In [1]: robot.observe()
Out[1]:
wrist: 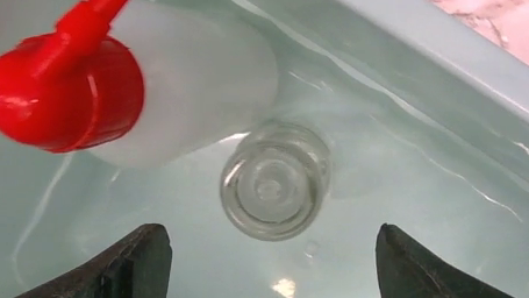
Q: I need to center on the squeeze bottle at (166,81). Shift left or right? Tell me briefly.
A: Left.
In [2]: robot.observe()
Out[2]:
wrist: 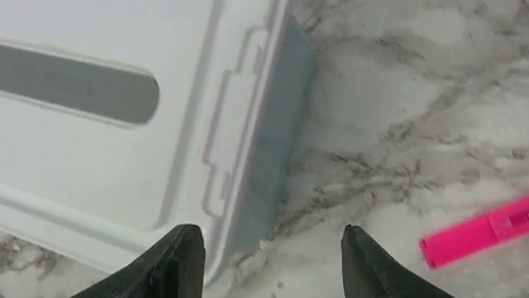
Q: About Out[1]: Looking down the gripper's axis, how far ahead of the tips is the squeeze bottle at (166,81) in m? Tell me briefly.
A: Close to 0.046 m.
